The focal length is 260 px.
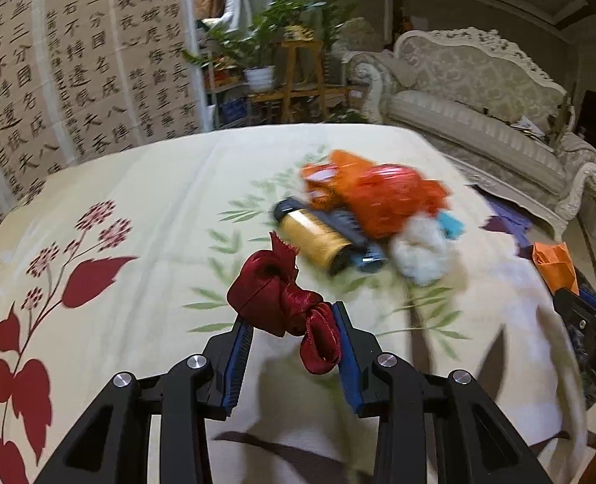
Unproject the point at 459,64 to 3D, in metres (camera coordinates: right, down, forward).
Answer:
(1.285, -1.413, 1.349)

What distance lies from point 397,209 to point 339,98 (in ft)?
9.375

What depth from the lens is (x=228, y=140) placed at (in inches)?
13.52

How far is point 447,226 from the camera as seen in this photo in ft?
0.655

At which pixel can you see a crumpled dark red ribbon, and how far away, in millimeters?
(276, 299), 103 millimeters

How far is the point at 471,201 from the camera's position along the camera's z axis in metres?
0.235

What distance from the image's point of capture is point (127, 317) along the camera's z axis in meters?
0.143

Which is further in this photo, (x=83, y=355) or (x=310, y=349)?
(x=83, y=355)

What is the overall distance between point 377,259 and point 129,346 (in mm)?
173

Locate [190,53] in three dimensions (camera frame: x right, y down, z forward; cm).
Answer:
(-44.5, -80.5, 79.6)

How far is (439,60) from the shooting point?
4.713ft

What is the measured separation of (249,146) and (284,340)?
0.267 meters

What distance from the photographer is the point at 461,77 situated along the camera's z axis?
4.556 feet

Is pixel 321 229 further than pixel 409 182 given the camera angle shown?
Yes

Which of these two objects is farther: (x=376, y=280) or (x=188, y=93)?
(x=188, y=93)

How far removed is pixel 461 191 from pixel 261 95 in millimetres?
1171

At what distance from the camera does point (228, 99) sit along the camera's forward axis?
131.5 cm

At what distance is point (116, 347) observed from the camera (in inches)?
4.97
